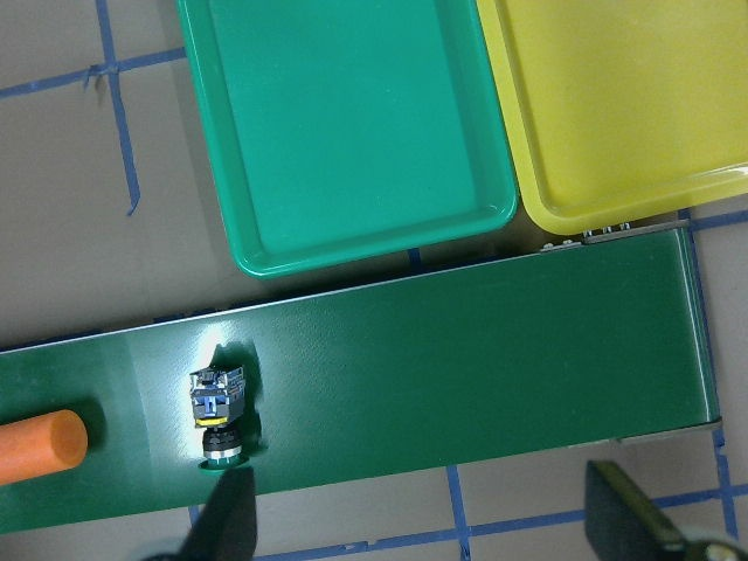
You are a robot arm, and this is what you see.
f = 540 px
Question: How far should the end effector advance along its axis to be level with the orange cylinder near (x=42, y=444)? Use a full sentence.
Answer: The orange cylinder near (x=42, y=444) lies ahead of the gripper tips, along the gripper axis, by 240 millimetres.

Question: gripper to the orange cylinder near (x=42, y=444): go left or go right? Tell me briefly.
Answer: The orange cylinder near (x=42, y=444) lies to the gripper's left.

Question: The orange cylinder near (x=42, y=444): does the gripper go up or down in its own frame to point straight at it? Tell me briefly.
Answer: Move the gripper down.

